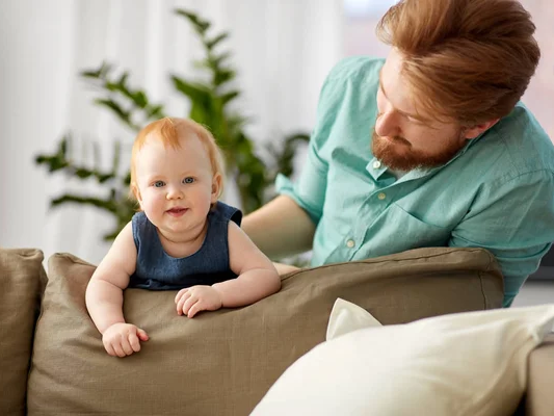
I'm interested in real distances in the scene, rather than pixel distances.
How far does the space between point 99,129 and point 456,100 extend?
201 centimetres

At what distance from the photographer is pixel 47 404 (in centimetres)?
132

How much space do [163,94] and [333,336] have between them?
205 cm

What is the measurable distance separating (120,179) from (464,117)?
181 cm

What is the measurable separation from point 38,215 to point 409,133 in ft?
6.86

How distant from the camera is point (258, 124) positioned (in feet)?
9.93

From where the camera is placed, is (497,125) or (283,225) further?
(283,225)

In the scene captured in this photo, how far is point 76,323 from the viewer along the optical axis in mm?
1352

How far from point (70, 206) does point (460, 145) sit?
6.59 ft

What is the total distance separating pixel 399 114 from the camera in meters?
1.45

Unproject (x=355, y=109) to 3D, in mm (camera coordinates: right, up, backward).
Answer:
(176, 218, -1746)

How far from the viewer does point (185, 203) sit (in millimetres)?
1379

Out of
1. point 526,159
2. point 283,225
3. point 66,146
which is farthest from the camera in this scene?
point 66,146

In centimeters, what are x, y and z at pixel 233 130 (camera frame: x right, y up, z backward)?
(-15, 27, -278)

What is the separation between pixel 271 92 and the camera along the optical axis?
3.02 meters

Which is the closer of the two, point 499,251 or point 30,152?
point 499,251

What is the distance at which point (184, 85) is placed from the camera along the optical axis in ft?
8.86

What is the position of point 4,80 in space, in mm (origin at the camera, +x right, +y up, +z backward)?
(-1083, 506, -3132)

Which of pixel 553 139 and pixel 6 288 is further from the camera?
pixel 553 139

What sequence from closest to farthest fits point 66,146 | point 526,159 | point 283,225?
point 526,159, point 283,225, point 66,146

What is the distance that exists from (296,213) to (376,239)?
36 cm

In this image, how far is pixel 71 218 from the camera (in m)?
3.12

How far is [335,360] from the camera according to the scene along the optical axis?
1051 mm
